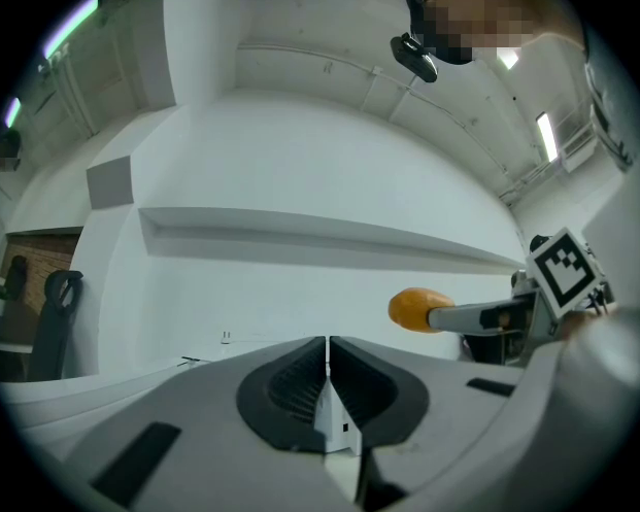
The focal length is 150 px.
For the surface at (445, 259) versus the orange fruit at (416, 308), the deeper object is the surface at (445, 259).
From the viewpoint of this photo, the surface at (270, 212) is 55.3 cm away.
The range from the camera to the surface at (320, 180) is 65.4 cm.
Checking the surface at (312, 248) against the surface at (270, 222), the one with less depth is the surface at (270, 222).
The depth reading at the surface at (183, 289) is 51.3 cm.
